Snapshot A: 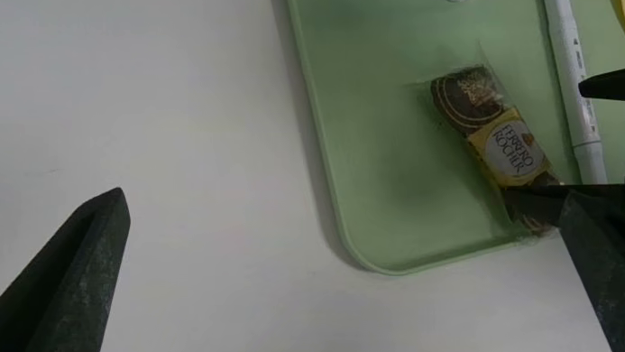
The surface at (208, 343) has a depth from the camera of 12.0 in.
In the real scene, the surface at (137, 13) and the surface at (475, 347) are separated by 11.0 in, point to point.
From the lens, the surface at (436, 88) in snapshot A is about 14.3 in away.
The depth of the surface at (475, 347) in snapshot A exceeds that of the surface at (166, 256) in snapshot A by 2.0 in.
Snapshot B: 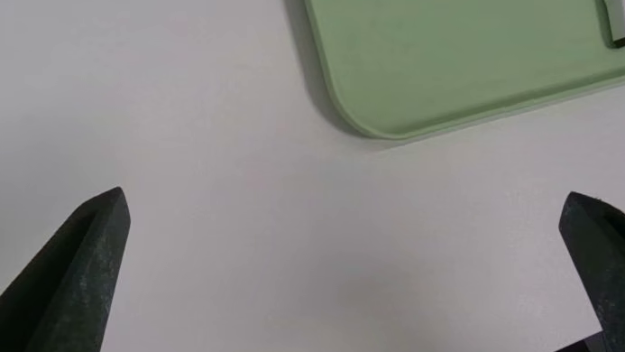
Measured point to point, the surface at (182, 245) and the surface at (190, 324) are 1.5 in apart.
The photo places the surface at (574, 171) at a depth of 13.6 in.
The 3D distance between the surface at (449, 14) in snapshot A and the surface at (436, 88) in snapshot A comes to 2.6 in.
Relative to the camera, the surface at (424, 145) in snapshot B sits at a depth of 12.3 in.
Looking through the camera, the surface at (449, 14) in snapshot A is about 15.7 in away.
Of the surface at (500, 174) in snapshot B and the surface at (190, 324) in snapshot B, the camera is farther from the surface at (500, 174) in snapshot B.
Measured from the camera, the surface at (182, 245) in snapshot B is 10.5 in away.
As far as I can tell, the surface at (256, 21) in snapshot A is 13.9 in from the camera.
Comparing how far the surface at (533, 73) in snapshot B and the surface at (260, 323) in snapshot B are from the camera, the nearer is the surface at (260, 323) in snapshot B.
